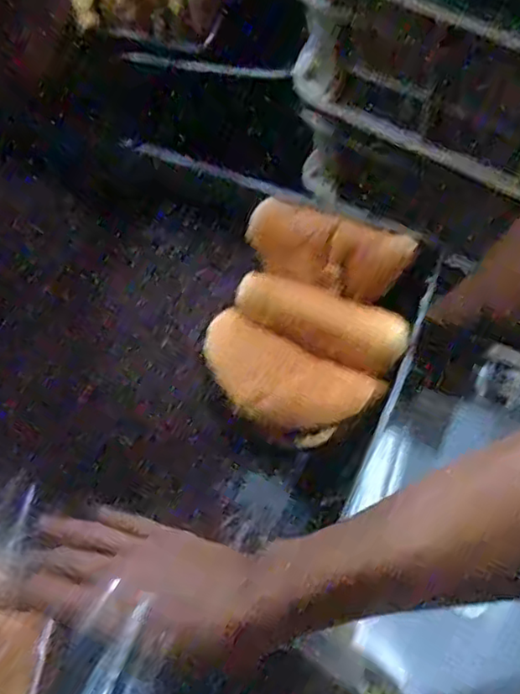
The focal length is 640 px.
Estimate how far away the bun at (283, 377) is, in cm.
51.4
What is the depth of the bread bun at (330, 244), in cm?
54.9
